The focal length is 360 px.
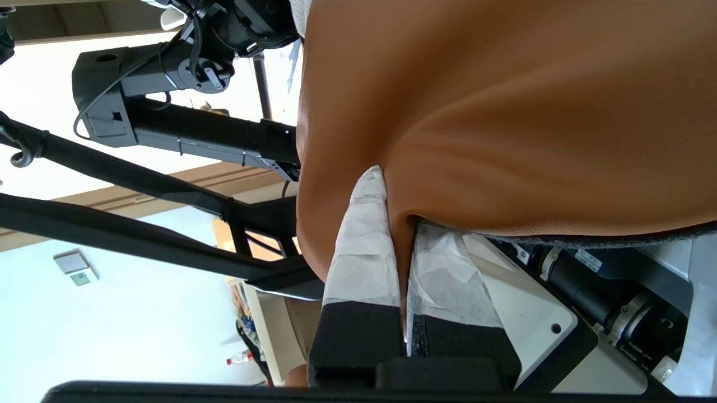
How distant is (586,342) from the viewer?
0.379 meters

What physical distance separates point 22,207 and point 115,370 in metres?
1.688

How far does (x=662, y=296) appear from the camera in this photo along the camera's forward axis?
0.457 m

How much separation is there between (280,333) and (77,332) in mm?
755

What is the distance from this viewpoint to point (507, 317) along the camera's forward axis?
366 mm

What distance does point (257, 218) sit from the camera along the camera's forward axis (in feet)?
0.966

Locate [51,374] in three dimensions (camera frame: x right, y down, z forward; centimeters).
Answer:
(-117.1, 65.1, 136.2)

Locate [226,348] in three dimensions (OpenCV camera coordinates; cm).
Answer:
(-59.8, 65.4, 161.0)

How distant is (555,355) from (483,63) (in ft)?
1.205

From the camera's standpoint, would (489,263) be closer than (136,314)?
Yes

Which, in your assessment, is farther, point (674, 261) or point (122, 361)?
point (122, 361)

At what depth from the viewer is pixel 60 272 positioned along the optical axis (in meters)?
1.256

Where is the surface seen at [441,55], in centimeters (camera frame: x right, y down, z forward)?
(3.1, -5.5, 13.5)

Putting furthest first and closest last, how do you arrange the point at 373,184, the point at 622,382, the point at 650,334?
the point at 650,334
the point at 622,382
the point at 373,184

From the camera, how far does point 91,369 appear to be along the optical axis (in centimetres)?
141.5

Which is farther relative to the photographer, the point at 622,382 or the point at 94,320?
the point at 94,320

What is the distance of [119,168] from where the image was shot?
233 mm

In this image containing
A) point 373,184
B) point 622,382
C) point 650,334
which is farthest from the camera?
point 650,334

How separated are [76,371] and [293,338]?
2.767 ft

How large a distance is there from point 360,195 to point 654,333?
60.6cm

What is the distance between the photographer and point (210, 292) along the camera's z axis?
1493 millimetres

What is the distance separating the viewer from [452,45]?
132 mm
